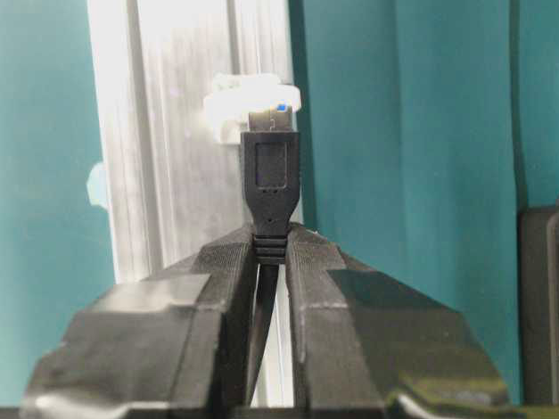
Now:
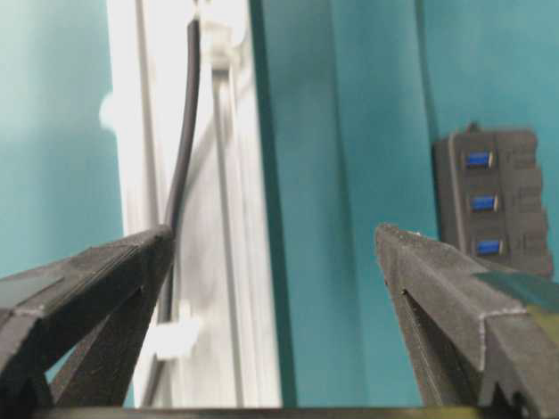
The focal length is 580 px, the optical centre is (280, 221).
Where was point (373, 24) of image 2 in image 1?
[452, 96]
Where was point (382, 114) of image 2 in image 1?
[458, 220]
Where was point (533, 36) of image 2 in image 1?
out of view
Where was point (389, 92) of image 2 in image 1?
[468, 189]
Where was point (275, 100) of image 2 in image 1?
[319, 205]
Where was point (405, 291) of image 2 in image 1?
on the gripper
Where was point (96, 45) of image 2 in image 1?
[79, 138]
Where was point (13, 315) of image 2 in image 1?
on the gripper
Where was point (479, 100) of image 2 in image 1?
out of view
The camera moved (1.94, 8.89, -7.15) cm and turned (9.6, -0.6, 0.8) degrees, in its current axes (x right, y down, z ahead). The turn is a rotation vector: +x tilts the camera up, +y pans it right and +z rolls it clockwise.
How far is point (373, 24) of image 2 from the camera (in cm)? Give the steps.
Match in image 1: (452, 96)
Lens distortion: small
Without the rotation = (452, 96) rotated by (-9.6, 0.6, -0.8) degrees = (454, 192)
Parallax in y = 192 − 24 = 168 px
Pixels from centre = 192 − 221 = -29 px
Depth = (focal length × move down − pixels from centre × move ahead) / parallax = (580 × 8.89 − (-29) × (-7.15)) / 168 = (5156.2 − 207.35) / 168 = 4948.85 / 168 = 29.5 cm
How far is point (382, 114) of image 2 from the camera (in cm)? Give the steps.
Match in image 1: (458, 220)
Lens distortion: small
Without the rotation = (458, 220) rotated by (-9.6, 0.6, -0.8) degrees = (468, 316)
Parallax in y = 316 − 114 = 202 px
Pixels from centre = 316 − 221 = 95 px
Depth = (focal length × move down − pixels from centre × move ahead) / parallax = (580 × 8.89 − 95 × (-7.15)) / 202 = (5156.2 − (-679.25)) / 202 = 5835.45 / 202 = 28.9 cm
